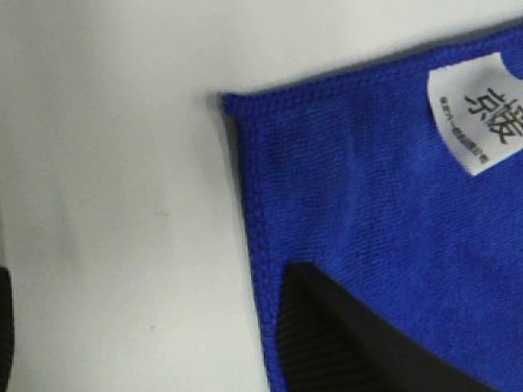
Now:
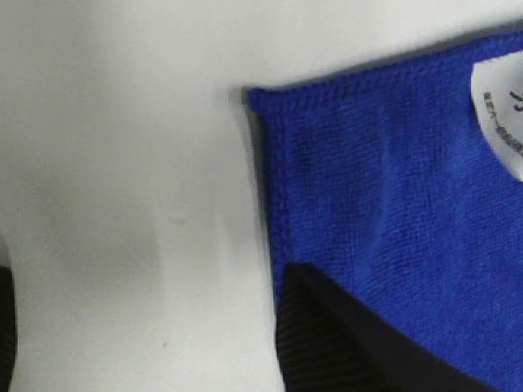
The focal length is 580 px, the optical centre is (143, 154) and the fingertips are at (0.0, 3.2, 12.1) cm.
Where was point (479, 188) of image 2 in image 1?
[442, 184]
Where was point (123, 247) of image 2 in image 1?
[113, 238]
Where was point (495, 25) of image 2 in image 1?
[449, 36]
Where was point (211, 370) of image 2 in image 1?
[195, 352]
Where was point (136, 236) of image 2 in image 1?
[125, 227]
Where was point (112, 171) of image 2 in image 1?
[102, 168]
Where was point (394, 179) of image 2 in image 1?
[360, 176]
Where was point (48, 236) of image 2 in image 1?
[45, 227]
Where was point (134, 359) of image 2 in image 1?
[125, 341]
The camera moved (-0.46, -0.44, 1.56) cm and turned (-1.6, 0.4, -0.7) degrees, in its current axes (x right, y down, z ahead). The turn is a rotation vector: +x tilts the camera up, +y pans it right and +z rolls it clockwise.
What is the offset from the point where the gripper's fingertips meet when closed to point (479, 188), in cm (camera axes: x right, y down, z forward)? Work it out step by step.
Same point in image 1: (442, 184)
Lens distortion: small
Without the rotation = (442, 184) rotated by (1.6, -0.4, 0.7) degrees = (436, 171)
Shift in x = 436 - 479 = -43 px
Pixels from centre = 436 - 143 = 293 px
Depth = (focal length * move right - pixels from centre * move ahead) / shift = (580 * (-0.46) - 293 * 1.56) / (-43) = (-266.8 - 457.08) / (-43) = -723.88 / (-43) = 16.8 cm
Right of the camera = (x - centre x) * depth / focal length = (479 - 143) * 16.8 / 580 = 9.7 cm
Down from the camera = (y - centre y) * depth / focal length = (188 - 154) * 16.8 / 580 = 1.0 cm
From the fingertips = (right, down, depth) - fingertips = (9.7, 1.0, 16.8) - (0.0, 3.2, 12.1) = (9.7, -2.2, 4.7) cm
Would the fingertips close on that exact spot? no
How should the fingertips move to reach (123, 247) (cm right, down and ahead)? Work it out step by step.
Same point in image 1: (113, 238)
Lens distortion: small
Without the rotation = (113, 238) rotated by (1.6, -0.4, 0.7) degrees = (108, 221)
Shift in y = 221 - 247 = -26 px
Pixels from centre = 221 - 154 = 67 px
Depth = (focal length * move down - pixels from centre * move ahead) / shift = (580 * (-0.44) - 67 * 1.56) / (-26) = (-255.2 - 104.52) / (-26) = -359.72 / (-26) = 13.8 cm
Right of the camera = (x - centre x) * depth / focal length = (123 - 143) * 13.8 / 580 = -0.5 cm
Down from the camera = (y - centre y) * depth / focal length = (247 - 154) * 13.8 / 580 = 2.2 cm
From the fingertips = (right, down, depth) - fingertips = (-0.5, 2.2, 13.8) - (0.0, 3.2, 12.1) = (-0.5, -1.0, 1.7) cm
Would the fingertips close on that exact spot? no
